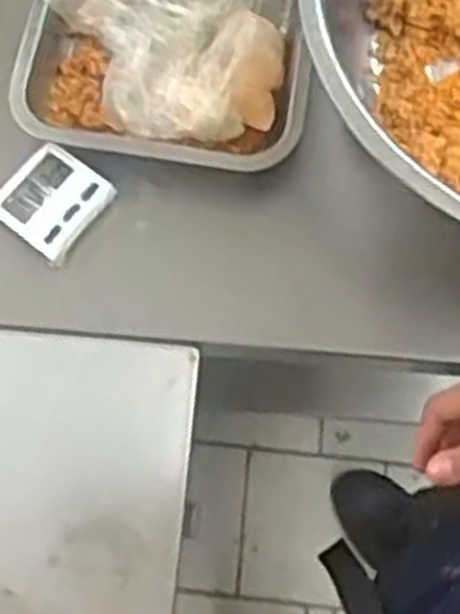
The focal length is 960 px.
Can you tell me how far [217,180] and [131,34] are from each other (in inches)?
5.07

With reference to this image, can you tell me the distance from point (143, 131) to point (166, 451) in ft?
0.72

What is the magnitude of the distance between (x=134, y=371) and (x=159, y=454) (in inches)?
2.23

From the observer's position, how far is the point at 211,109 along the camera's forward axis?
66.3 centimetres

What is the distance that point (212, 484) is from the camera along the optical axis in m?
1.45

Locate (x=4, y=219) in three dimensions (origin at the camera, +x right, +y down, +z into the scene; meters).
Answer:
(-0.159, -0.062, 0.672)

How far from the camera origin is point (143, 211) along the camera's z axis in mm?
684

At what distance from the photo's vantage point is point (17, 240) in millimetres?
671

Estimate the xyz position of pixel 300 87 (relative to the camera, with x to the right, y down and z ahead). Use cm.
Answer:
(5.0, -15.6, 67.0)

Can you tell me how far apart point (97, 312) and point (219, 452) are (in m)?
0.82

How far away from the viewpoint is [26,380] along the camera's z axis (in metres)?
0.67

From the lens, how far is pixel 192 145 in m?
0.67

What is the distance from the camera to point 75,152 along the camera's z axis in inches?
26.72

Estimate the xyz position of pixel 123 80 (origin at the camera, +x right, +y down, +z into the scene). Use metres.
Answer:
(-0.077, -0.163, 0.677)

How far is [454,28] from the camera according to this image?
0.71m

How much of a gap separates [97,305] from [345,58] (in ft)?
0.94

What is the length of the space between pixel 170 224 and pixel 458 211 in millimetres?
216

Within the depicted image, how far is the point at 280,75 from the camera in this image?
0.70m
